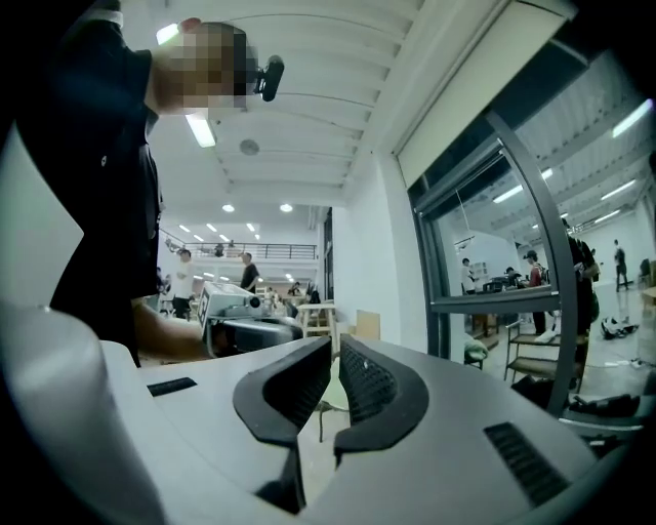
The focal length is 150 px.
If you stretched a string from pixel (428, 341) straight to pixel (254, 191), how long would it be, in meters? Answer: Just about 2.743 meters.
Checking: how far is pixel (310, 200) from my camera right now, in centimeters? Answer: It's roughly 225.3 centimeters from the lens.
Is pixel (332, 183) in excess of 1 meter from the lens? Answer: Yes.
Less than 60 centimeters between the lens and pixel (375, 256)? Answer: No.
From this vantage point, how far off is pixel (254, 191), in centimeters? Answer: Roughly 206.5 centimeters.
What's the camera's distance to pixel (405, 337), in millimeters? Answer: I'd estimate 971 millimeters.
